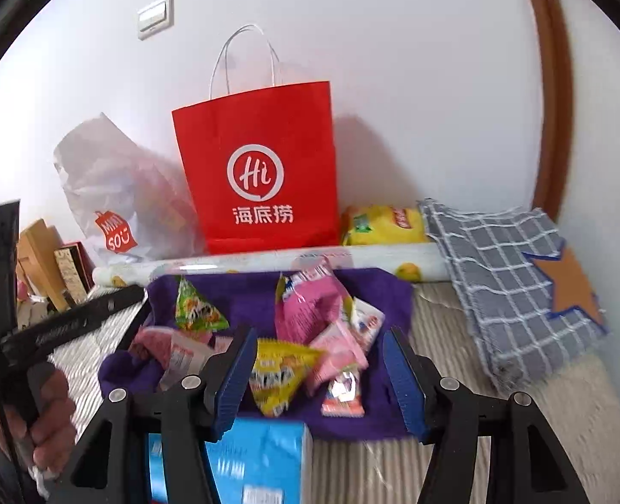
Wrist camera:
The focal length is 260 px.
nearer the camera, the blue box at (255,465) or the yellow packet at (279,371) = blue box
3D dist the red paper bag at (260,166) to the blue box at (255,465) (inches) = 13.2
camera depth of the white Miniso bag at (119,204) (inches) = 13.4
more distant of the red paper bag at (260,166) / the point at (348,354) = red paper bag at (260,166)
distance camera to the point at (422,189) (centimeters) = 46.4
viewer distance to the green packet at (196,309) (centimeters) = 29.9
